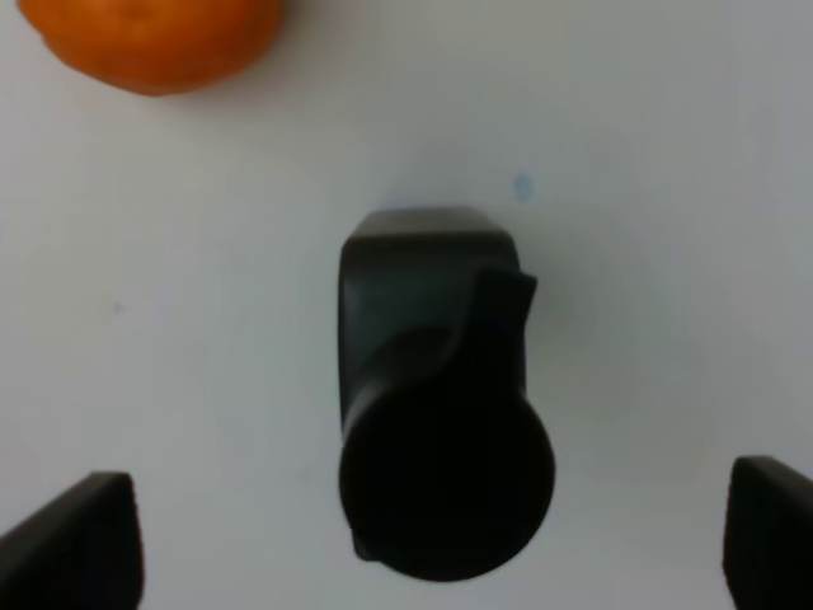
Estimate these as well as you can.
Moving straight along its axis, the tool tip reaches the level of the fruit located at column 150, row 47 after 4 inches.
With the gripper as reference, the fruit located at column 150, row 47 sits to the left.
